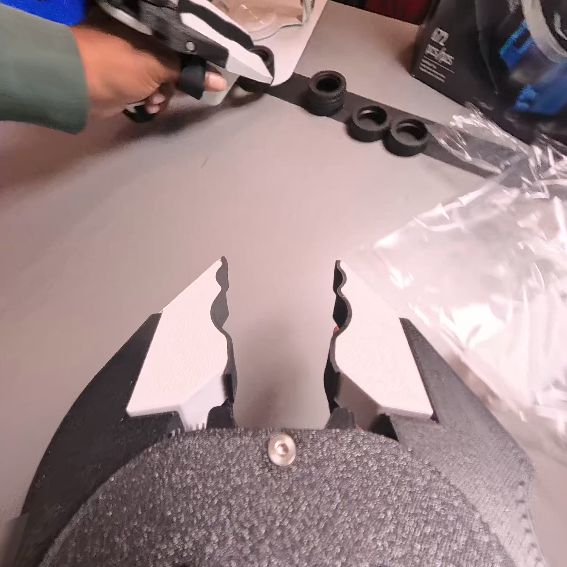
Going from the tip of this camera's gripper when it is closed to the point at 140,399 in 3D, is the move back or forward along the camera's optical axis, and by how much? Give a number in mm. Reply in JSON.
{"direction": "back", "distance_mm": 90}

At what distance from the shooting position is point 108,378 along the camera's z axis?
6.8 cm

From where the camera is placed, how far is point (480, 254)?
20.4 centimetres

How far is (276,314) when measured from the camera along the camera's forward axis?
0.687 feet

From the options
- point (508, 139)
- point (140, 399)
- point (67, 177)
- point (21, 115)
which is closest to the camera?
point (140, 399)

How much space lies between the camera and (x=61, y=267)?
24.1cm

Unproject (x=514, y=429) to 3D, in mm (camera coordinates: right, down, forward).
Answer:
(165, 104, 170)

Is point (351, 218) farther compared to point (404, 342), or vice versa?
point (351, 218)

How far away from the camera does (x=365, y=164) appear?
0.251 m

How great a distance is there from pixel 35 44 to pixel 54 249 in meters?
0.168

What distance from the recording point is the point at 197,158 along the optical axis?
0.272 metres

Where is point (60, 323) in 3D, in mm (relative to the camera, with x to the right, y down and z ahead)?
(-208, 38, 222)

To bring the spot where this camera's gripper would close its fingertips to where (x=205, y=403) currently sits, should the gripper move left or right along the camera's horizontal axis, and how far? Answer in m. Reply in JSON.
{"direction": "left", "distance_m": 0.022}

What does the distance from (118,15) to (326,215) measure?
21.6 centimetres

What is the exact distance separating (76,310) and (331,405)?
24.7cm

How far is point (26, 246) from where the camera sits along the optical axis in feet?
0.827

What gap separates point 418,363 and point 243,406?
0.510ft

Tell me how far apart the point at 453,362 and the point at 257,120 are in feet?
1.044

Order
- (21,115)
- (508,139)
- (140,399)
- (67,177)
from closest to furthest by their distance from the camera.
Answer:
(140,399)
(21,115)
(508,139)
(67,177)

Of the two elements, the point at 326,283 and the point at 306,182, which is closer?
the point at 326,283

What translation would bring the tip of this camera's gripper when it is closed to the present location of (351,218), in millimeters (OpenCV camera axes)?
(67, -49, 80)

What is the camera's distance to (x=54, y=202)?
0.268 m

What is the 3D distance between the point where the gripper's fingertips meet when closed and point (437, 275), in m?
0.145

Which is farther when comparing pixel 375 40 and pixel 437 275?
pixel 375 40

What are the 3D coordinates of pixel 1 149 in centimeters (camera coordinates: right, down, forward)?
(-35.6, -16.9, 30.0)

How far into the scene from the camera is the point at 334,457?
4.8cm

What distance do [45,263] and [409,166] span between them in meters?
0.387
